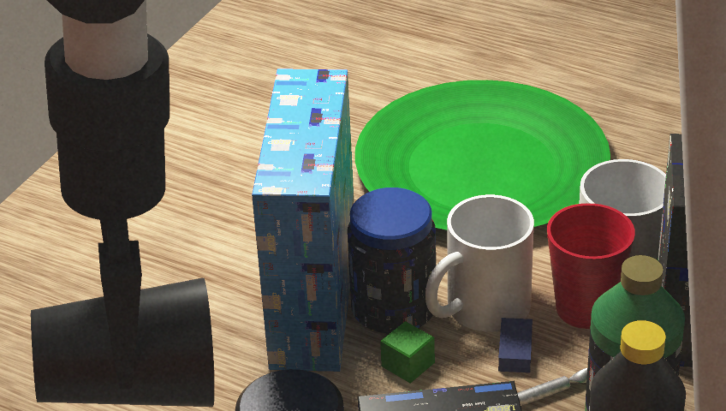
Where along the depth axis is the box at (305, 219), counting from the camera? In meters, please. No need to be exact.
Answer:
1.3 meters
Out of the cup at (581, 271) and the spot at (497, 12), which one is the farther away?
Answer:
the spot at (497, 12)
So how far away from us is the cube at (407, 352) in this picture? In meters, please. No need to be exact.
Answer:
1.4 meters
